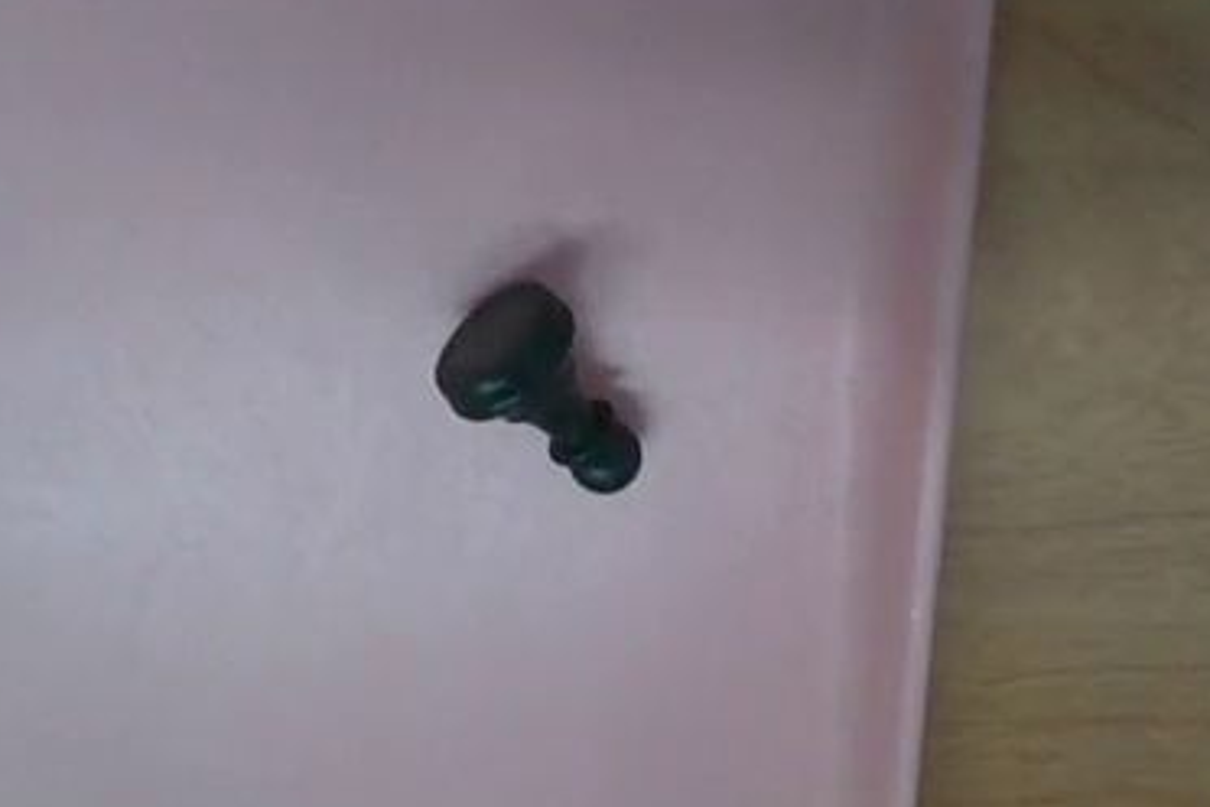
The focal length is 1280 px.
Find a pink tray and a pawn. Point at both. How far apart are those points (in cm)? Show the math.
Pink tray: pixel (47, 138), depth ≈ 13.3 cm
Pawn: pixel (502, 369), depth ≈ 12.8 cm
Gap across the image ≈ 5.4 cm
Depth gap = 13.3 − 12.8 = 0.5 cm
Total distance = √(gap across the image² + depth gap²) = √(5.4² + 0.5²) = 5.4 cm
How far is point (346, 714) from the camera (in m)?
0.17
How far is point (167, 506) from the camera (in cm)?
15.6
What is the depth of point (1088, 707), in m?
0.16
